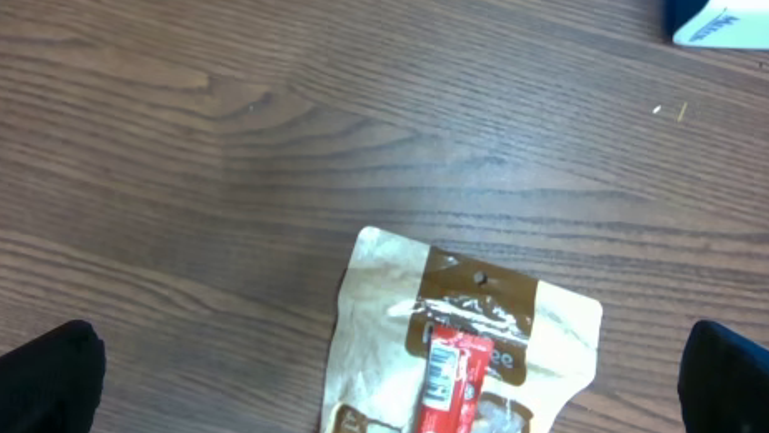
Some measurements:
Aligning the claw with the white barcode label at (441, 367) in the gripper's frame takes 3 centimetres right and 16 centimetres down.
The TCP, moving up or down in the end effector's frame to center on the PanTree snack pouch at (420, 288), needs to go 14 centimetres down.
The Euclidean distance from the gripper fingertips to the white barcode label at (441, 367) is 23 centimetres.
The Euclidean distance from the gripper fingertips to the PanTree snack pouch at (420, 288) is 24 centimetres.
